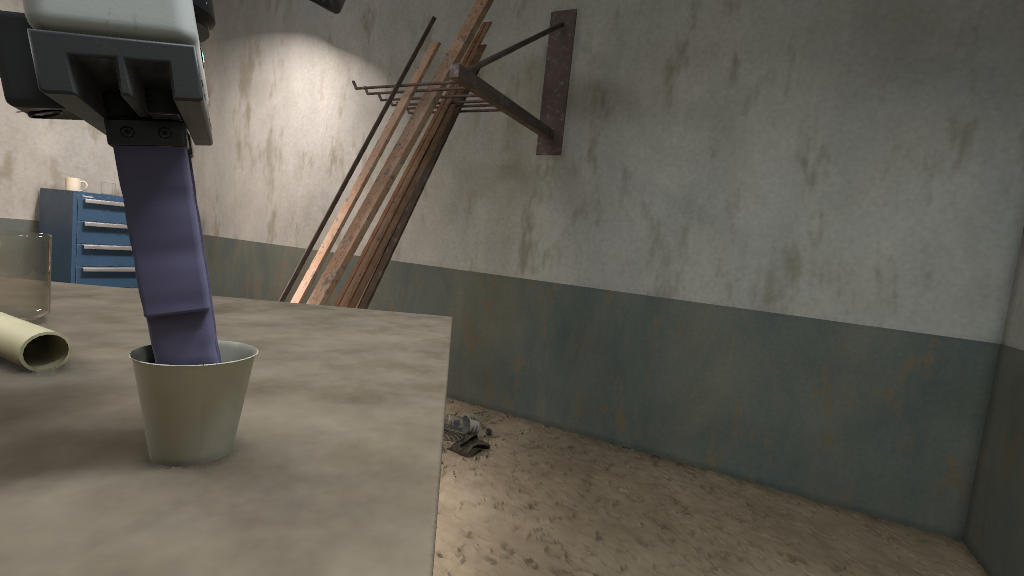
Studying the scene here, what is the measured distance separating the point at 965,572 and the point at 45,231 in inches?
199.09

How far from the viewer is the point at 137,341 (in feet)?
1.457

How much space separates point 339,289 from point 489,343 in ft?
3.816

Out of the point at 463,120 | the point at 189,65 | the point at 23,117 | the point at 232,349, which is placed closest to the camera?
the point at 189,65

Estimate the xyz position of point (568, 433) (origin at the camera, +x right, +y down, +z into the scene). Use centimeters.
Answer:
(28.9, 74.5, 248.0)

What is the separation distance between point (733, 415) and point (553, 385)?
0.856m

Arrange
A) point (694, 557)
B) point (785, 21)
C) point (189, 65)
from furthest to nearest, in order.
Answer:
point (785, 21) > point (694, 557) > point (189, 65)

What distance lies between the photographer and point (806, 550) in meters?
1.640

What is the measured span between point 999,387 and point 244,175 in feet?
14.151

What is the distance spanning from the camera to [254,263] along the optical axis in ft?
11.668

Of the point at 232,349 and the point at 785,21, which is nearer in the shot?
the point at 232,349

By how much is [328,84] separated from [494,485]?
272.8cm

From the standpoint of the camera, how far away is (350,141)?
3.111m

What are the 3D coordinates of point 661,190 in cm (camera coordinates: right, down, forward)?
(69.8, -45.5, 226.0)

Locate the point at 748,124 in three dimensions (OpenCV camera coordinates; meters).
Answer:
(1.021, -0.706, 2.090)

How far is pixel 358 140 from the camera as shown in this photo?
3.080 m

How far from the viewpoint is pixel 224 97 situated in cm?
366.3

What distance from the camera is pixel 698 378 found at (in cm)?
220.6

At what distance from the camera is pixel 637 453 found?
2.308 metres

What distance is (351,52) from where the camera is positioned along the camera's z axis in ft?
10.124

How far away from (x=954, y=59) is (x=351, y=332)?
2358 mm

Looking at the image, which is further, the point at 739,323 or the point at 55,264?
the point at 55,264

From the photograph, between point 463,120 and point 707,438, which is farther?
point 463,120
